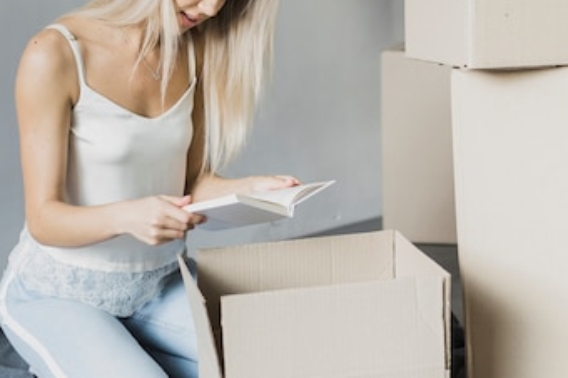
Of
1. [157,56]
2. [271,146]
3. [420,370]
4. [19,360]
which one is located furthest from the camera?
[271,146]

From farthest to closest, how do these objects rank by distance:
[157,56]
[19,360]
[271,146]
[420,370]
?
[271,146] → [19,360] → [157,56] → [420,370]

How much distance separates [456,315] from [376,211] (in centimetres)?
126

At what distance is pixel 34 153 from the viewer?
2.12 meters

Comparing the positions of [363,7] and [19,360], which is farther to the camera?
[363,7]

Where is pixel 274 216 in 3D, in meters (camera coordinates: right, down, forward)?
(-0.01, 0.04, 2.00)

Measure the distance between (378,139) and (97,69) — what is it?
2.07m

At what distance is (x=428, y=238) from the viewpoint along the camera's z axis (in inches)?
133

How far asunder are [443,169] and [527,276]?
44.7 inches

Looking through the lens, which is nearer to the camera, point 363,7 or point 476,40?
point 476,40

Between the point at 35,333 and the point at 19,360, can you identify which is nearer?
the point at 35,333

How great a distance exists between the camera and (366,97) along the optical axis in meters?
4.08

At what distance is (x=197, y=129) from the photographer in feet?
7.97

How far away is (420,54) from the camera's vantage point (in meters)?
2.26

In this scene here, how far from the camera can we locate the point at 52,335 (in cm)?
219

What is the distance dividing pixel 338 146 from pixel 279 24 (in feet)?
1.56

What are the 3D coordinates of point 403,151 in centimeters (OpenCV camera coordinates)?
(31, -10, 334)

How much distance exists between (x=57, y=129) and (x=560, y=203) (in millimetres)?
848

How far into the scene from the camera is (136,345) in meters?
2.25

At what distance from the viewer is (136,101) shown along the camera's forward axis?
226cm

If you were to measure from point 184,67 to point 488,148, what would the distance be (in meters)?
0.60

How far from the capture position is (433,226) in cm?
333

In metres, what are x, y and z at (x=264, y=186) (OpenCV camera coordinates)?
(-0.03, 0.00, 2.21)
